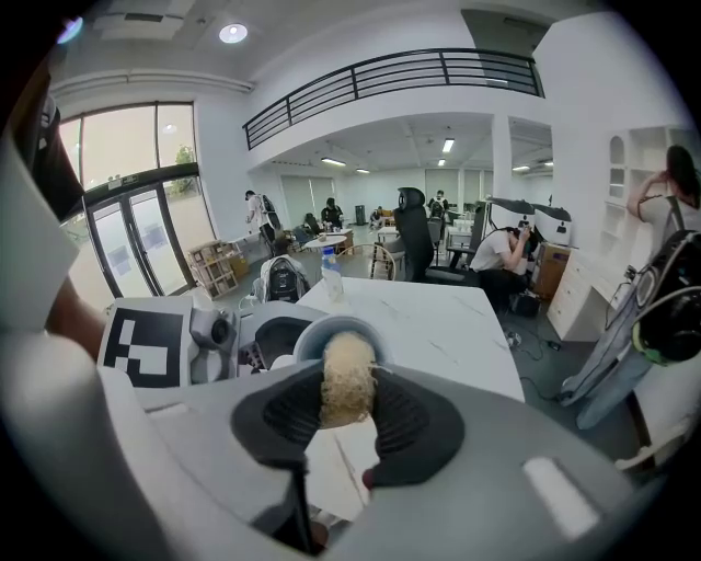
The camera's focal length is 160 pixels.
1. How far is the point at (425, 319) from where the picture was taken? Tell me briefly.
The depth is 0.459 m.
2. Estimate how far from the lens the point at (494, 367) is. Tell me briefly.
The point at (494, 367) sits about 0.277 m away.
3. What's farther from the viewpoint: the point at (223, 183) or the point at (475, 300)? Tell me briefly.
It would be the point at (223, 183).
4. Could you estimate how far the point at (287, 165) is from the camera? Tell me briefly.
That's 4.284 m.
